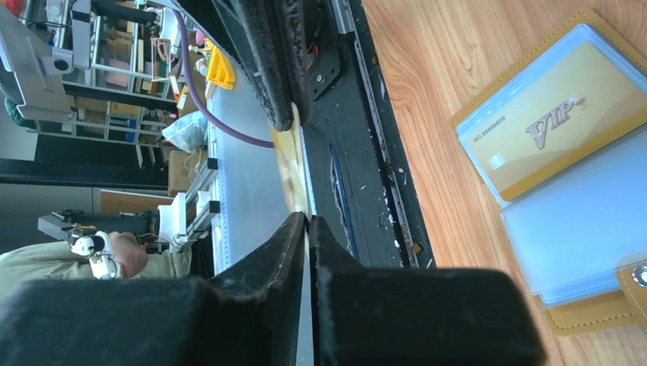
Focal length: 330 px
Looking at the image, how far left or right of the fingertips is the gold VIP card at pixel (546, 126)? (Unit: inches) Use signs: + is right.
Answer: 5
